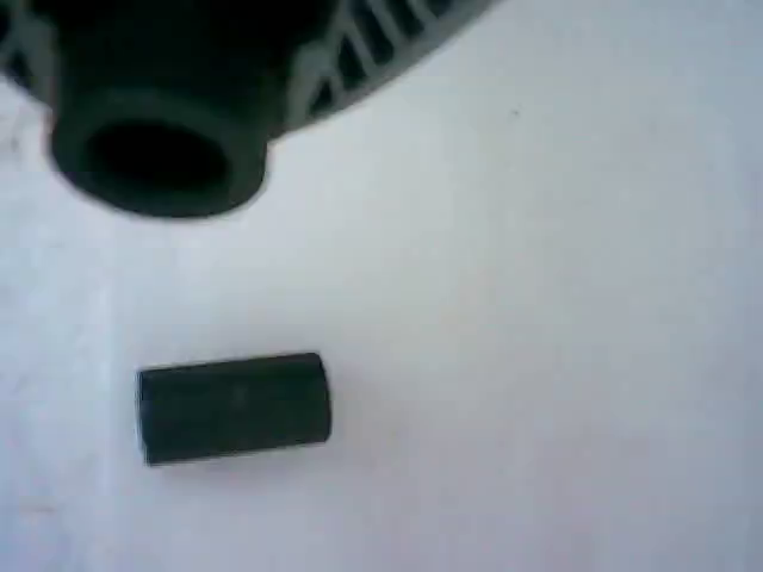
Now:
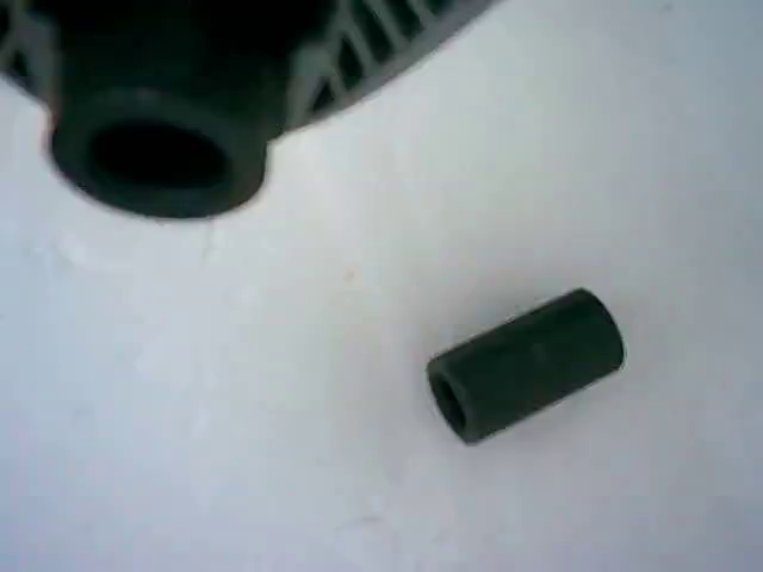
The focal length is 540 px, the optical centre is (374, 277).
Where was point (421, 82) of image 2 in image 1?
[575, 126]
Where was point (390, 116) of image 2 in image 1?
[536, 147]
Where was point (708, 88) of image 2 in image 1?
out of view
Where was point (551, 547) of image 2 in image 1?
out of view
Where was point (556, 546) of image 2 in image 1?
out of view
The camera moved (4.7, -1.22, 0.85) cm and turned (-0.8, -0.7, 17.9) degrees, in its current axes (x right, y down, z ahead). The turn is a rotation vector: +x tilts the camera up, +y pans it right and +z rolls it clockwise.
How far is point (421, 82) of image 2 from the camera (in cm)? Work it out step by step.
Same point in image 1: (575, 126)
Lens distortion: small
Without the rotation = (575, 126) rotated by (0.8, 0.7, -17.9) degrees = (525, 61)
Disparity in x = 525 - 421 = 104 px
Pixels from centre = 525 - 374 = 151 px
Depth = (focal length * move right - pixels from centre * move ahead) / disparity = (540 * 4.7 - 151 * 0.85) / 104 = (2538 - 128.35) / 104 = 2409.65 / 104 = 23.2 cm
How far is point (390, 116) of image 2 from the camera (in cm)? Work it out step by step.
Same point in image 1: (536, 147)
Lens distortion: small
Without the rotation = (536, 147) rotated by (0.8, 0.7, -17.9) degrees = (494, 94)
Disparity in x = 494 - 390 = 104 px
Pixels from centre = 494 - 374 = 120 px
Depth = (focal length * move right - pixels from centre * move ahead) / disparity = (540 * 4.7 - 120 * 0.85) / 104 = (2538 - 102) / 104 = 2436 / 104 = 23.4 cm
